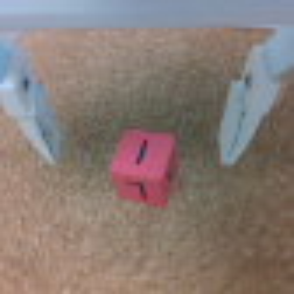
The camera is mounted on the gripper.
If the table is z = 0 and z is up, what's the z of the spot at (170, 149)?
3.6 cm
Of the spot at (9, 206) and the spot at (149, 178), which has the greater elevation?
The spot at (149, 178)
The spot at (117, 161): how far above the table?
3.6 cm
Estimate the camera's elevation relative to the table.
22.0 cm
